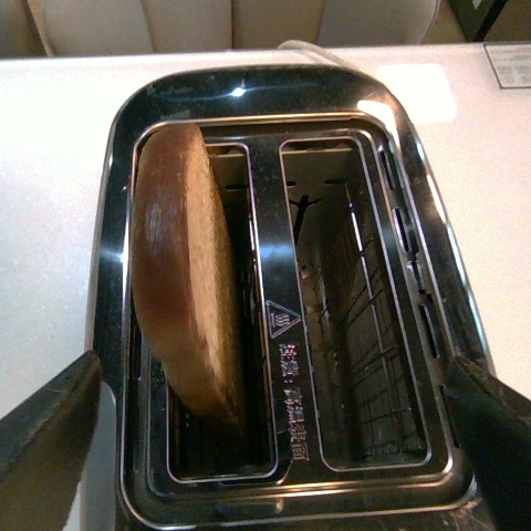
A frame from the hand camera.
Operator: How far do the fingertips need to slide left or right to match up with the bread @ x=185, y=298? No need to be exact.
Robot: Looks like 23 mm left.
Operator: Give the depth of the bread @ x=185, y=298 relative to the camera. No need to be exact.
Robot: Maybe 133 mm.
